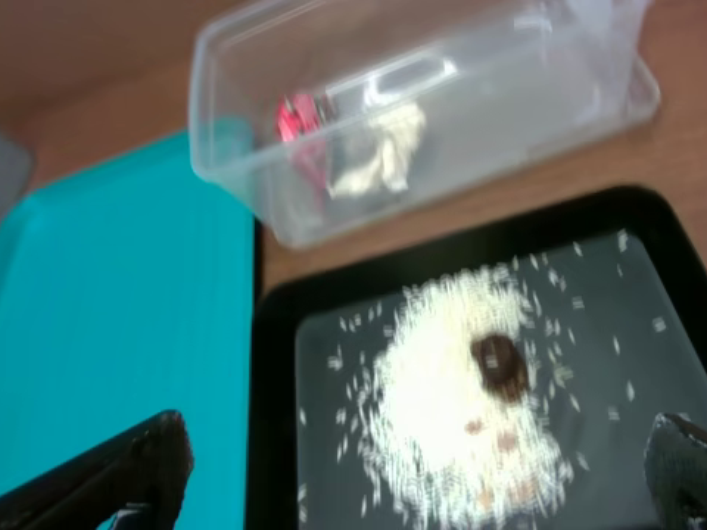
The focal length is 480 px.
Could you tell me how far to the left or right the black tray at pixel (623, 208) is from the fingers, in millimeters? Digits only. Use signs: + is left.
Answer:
-129
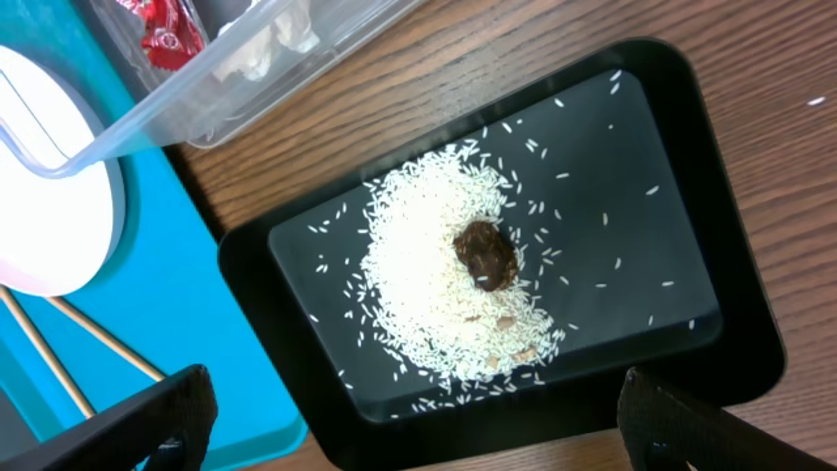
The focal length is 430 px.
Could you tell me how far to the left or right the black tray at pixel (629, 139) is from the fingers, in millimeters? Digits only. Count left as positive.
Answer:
-111
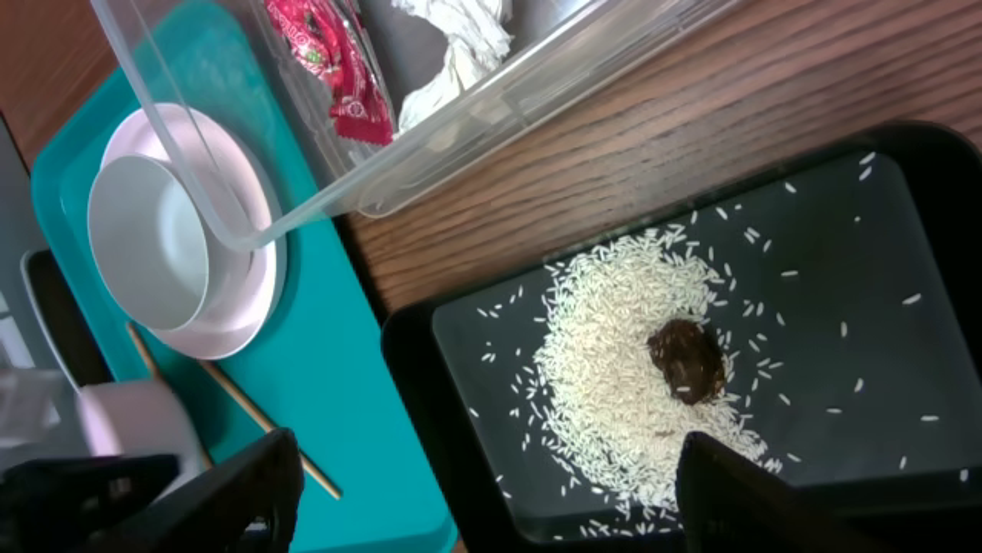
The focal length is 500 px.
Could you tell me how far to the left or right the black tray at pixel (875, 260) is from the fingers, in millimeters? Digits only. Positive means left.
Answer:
-167
